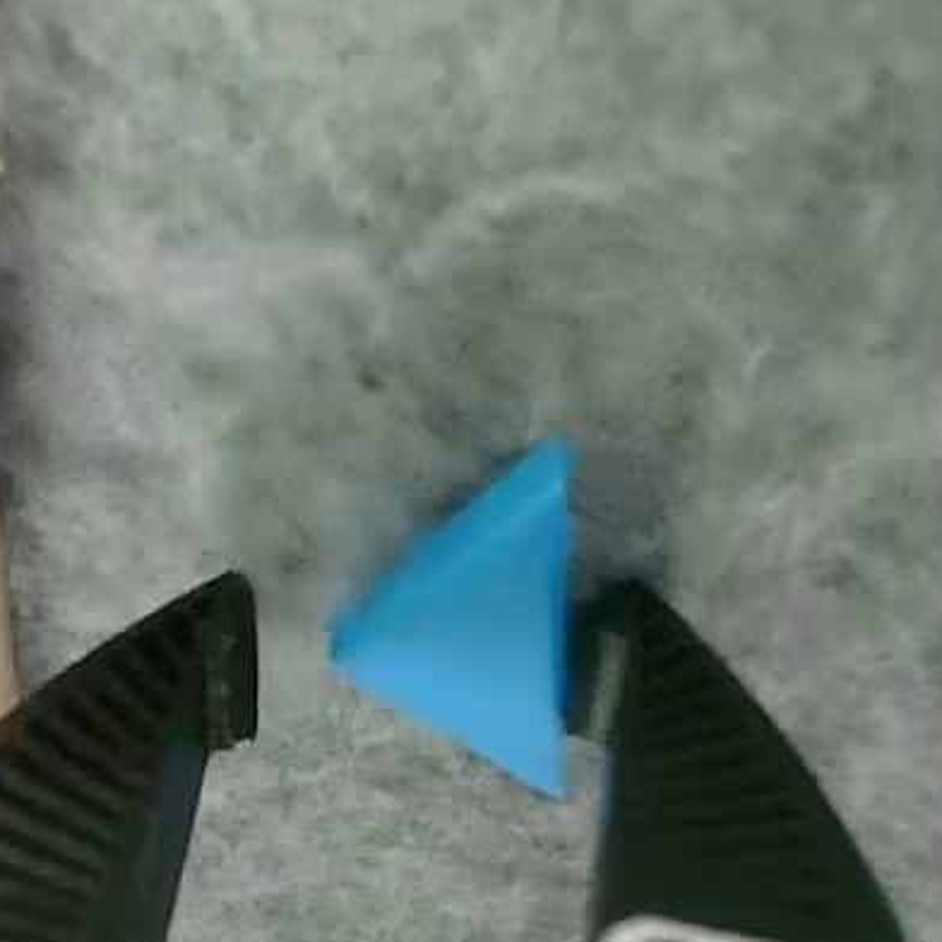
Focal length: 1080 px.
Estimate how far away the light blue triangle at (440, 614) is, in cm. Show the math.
True span ≈ 2.5 cm
Opposite edges: (340, 613), (568, 617)
Span in pixels = sqrt((568 - 340)^2 + (617 - 613)^2) = 228 px
Distance from the camera = focal length * true span / span in pixels = 1080 * 2.5 / 228 = 11.8 cm
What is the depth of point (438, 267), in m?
0.098
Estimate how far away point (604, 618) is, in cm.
11.3
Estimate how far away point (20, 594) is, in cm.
12.6
